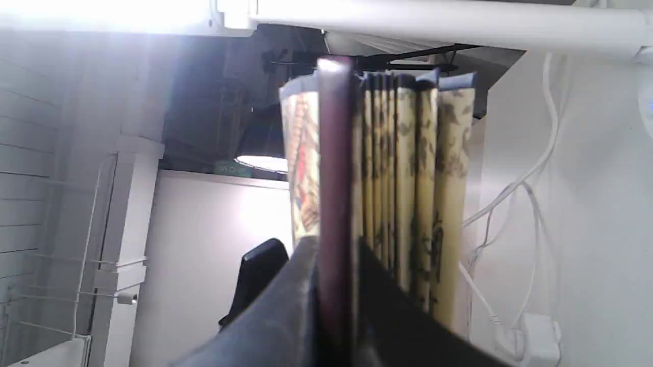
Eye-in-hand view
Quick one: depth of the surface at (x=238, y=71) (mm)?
5495 millimetres
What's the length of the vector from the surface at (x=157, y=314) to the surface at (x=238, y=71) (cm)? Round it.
288 centimetres
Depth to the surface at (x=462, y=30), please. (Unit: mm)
290 millimetres
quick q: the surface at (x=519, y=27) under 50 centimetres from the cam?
yes
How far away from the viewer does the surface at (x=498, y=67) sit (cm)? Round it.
261 centimetres
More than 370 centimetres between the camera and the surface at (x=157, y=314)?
yes
